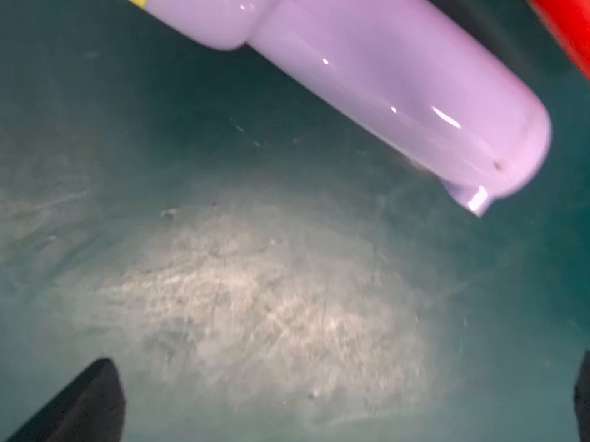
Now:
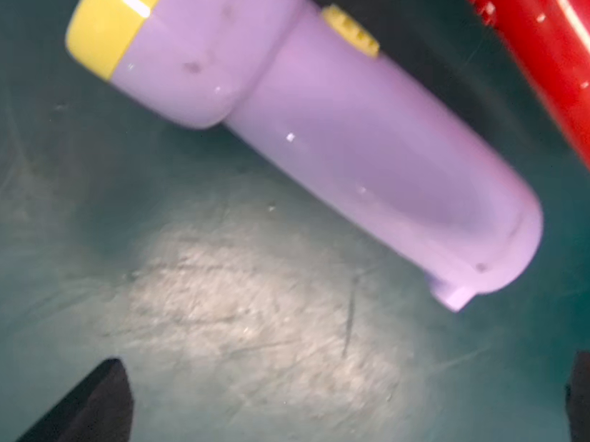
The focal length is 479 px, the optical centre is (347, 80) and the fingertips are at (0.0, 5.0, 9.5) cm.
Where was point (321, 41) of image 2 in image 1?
out of view
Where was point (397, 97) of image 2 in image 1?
[409, 7]
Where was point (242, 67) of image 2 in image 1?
out of view
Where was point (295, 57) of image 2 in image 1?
out of view
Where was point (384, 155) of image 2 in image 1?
[400, 63]
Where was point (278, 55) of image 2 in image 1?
out of view
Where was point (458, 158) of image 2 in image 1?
[468, 63]
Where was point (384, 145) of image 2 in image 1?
[400, 53]
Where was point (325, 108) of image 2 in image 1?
[344, 22]
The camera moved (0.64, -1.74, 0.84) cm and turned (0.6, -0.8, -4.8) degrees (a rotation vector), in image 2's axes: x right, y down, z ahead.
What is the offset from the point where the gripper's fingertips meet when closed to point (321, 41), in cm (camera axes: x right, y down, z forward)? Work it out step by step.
In image 1: out of view, so can't triangulate
Estimated depth ≈ 10.2 cm
Right of the camera = (x − centre x) × depth ÷ focal length = (321 − 347) × 10.2 ÷ 479 = -0.6 cm
Down from the camera = (y − centre y) × depth ÷ focal length = (41 − 80) × 10.2 ÷ 479 = -0.8 cm
Offset = (right, down, depth) − fingertips = (-0.6, -0.8, 10.2) − (0.0, 5.0, 9.5) = (-0.6, -5.8, 0.7) cm
If I closed now, would that point be between the fingertips? no
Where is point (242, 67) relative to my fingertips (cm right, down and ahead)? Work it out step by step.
In image 1: out of view, so can't triangulate
Estimated depth ≈ 9.2 cm
Right of the camera = (x − centre x) × depth ÷ focal length = (242 − 347) × 9.2 ÷ 479 = -2.0 cm
Down from the camera = (y − centre y) × depth ÷ focal length = (67 − 80) × 9.2 ÷ 479 = -0.2 cm
Offset = (right, down, depth) − fingertips = (-2.0, -0.2, 9.2) − (0.0, 5.0, 9.5) = (-2.0, -5.2, -0.3) cm
If I closed now, would that point be between the fingertips? no
